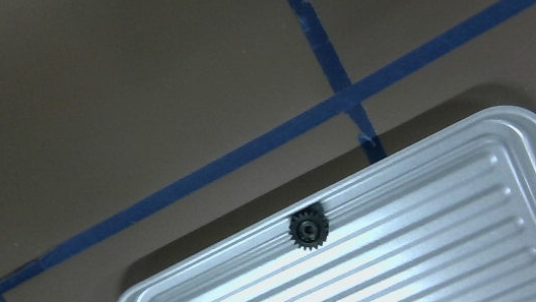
Prompt: If the ribbed metal tray at 460,239 were shoved to the right across the picture, would it head toward the middle or the edge?
Response: The edge.

Prompt: Sweeping sideways from the photo's centre, which direction gets you to the edge without ever passing the ribbed metal tray at 460,239, left or right?
Response: Left.

